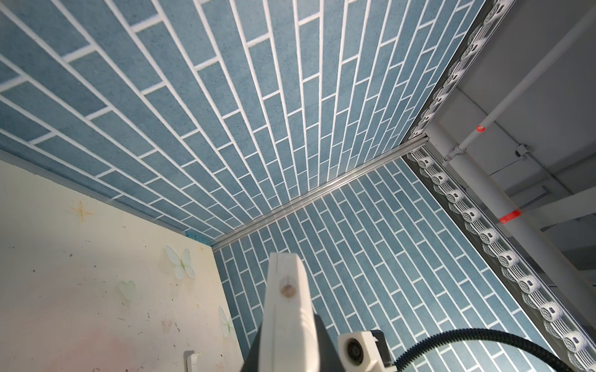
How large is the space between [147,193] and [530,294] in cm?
110.9

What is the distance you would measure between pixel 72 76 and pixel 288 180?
509 millimetres

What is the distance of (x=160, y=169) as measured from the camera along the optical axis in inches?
16.55

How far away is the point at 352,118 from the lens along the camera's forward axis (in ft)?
1.82

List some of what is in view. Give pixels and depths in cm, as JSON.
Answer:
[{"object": "remote", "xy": [287, 309], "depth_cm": 7.4}]

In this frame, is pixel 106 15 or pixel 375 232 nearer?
pixel 106 15

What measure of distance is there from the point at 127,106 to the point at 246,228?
0.57 meters

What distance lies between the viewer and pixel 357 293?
27.80 inches

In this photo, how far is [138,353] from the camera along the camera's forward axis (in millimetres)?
320

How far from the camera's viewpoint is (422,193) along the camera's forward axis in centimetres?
78.9

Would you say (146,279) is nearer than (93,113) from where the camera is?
No

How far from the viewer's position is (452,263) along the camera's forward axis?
2.288ft

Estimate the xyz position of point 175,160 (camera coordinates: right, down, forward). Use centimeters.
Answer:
(-22.9, -8.0, 41.7)

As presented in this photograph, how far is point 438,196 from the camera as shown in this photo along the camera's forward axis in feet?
2.55

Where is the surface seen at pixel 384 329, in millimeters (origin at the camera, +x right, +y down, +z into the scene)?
(301, 374, 662)

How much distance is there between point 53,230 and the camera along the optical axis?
279 millimetres
